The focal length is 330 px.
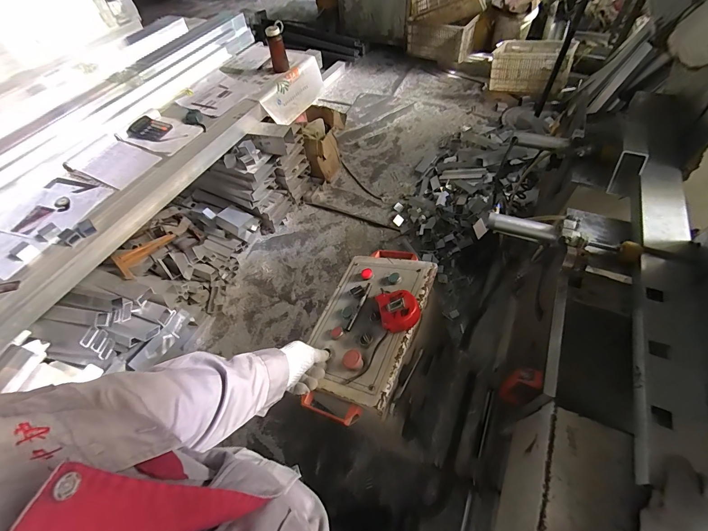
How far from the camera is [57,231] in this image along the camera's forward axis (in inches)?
44.44

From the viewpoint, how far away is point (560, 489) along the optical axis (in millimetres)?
485

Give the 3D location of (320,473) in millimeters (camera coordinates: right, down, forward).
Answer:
(-127, 784, 1260)

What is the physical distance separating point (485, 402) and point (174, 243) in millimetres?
1497

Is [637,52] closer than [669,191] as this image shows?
No

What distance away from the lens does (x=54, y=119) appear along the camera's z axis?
1498mm

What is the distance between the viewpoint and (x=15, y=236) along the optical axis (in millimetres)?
1134

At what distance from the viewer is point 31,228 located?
45.52 inches

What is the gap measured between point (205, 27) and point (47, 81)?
85.0 cm

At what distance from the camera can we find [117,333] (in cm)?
135.9

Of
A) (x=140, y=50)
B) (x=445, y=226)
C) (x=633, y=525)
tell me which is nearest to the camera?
(x=633, y=525)

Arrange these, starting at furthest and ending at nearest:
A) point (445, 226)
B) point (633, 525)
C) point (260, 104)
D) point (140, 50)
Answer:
point (140, 50) → point (445, 226) → point (260, 104) → point (633, 525)

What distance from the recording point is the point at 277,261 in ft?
5.957

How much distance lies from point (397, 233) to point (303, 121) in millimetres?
839

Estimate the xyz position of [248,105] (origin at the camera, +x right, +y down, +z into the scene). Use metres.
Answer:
(-0.491, -0.744, 1.553)

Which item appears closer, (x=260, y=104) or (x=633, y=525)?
(x=633, y=525)

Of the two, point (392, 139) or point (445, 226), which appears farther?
point (392, 139)

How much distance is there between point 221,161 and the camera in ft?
5.081

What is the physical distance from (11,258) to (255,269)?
914mm

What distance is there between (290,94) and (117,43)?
116.0 centimetres

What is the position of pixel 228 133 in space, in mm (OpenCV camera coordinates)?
(-548, -579, 1464)

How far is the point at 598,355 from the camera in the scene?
2.084 feet

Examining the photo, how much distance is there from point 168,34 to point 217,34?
0.996 feet
